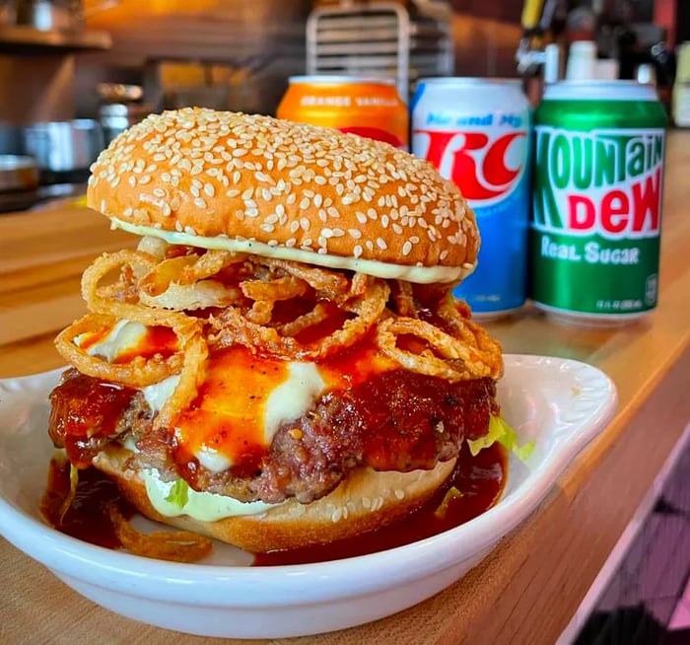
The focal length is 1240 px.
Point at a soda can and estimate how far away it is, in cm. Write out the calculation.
Position in the image: (597, 201)
Opposite edges: (591, 323), (601, 81)
Apparent size = √((601 - 591)² + (323 - 81)²) = 242 px
Real size ≈ 10.8 cm
Distance = focal length × real size / apparent size = 1240 × 10.8 / 242 = 55.3 cm
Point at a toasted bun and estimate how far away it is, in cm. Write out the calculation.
Position in the image: (282, 188)
Opposite edges: (99, 159), (474, 221)
Apparent size = √((474 - 99)² + (221 - 159)²) = 380 px
Real size ≈ 11.9 cm
Distance = focal length × real size / apparent size = 1240 × 11.9 / 380 = 38.8 cm
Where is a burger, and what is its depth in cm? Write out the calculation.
Position in the image: (273, 329)
Opposite edges: (178, 112), (364, 531)
Apparent size = √((364 - 178)² + (531 - 112)²) = 458 px
Real size ≈ 14.0 cm
Distance = focal length × real size / apparent size = 1240 × 14.0 / 458 = 37.9 cm
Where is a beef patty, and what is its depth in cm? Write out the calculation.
Position in the image: (302, 444)
Opposite edges: (53, 440), (487, 428)
Apparent size = √((487 - 53)² + (440 - 428)²) = 434 px
Real size ≈ 12.7 cm
Distance = focal length × real size / apparent size = 1240 × 12.7 / 434 = 36.3 cm
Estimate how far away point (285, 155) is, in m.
0.387
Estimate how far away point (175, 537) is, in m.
0.363
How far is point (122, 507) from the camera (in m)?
0.380
